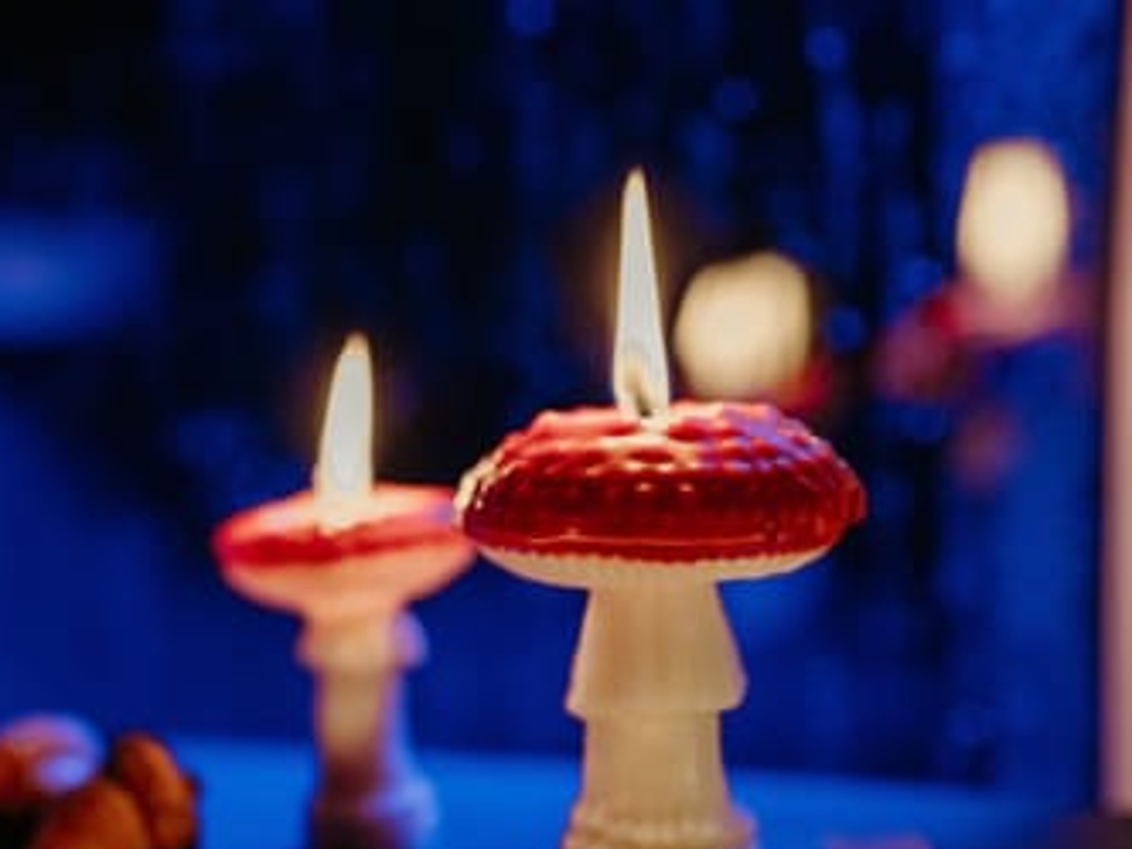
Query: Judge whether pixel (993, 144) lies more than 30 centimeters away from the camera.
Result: Yes.
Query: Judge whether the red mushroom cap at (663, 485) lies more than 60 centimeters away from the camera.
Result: No.
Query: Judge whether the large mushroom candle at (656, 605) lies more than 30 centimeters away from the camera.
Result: Yes.
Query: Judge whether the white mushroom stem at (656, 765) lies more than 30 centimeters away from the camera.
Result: Yes.
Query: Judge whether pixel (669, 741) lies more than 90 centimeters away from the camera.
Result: No.
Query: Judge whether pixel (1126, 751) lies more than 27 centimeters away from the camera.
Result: Yes.
